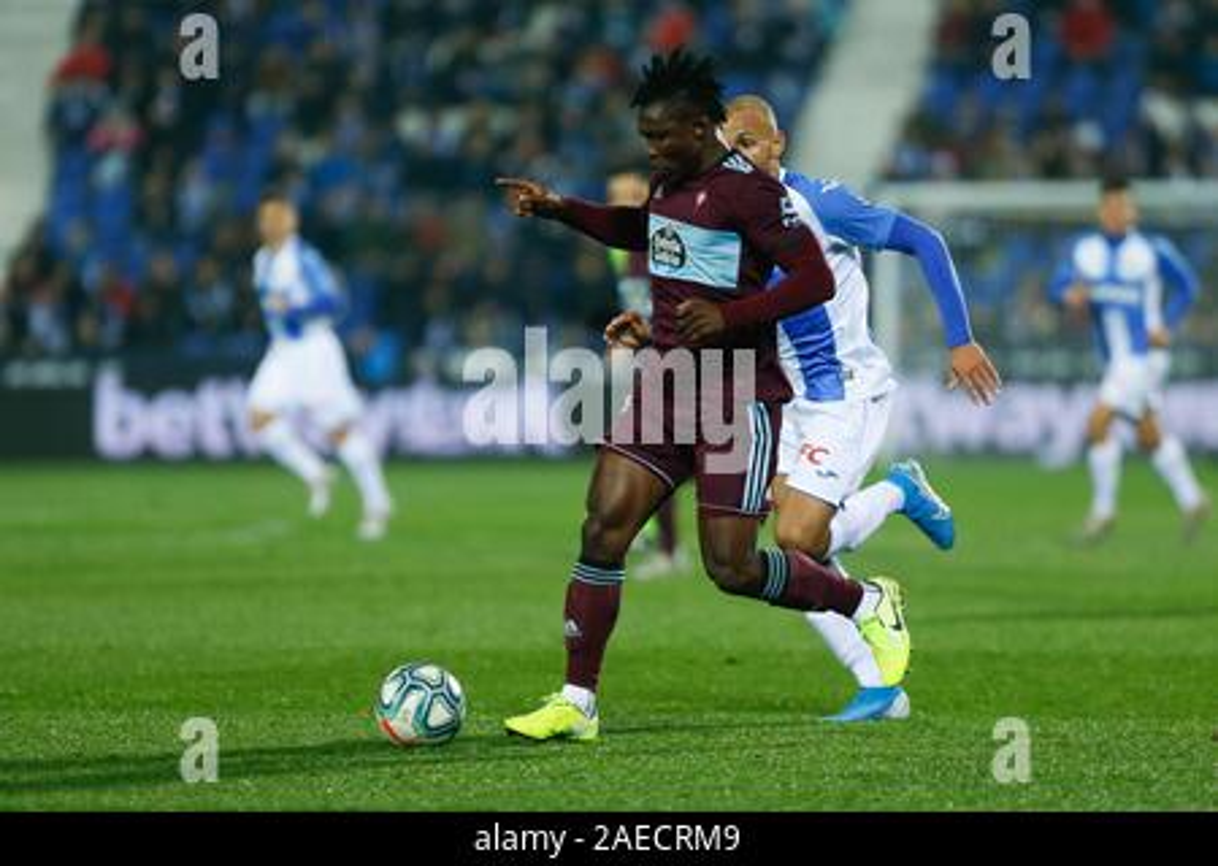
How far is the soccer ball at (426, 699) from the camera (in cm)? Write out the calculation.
Opposite edges: (375, 703), (466, 703)
Real size ≈ 29.2 cm
Size in pixels = 466 − 375 = 91 px
Focal length ≈ 5040 px
Distance = focal length × real size / size in pixels = 5040 × 29.2 / 91 = 1617.2 cm
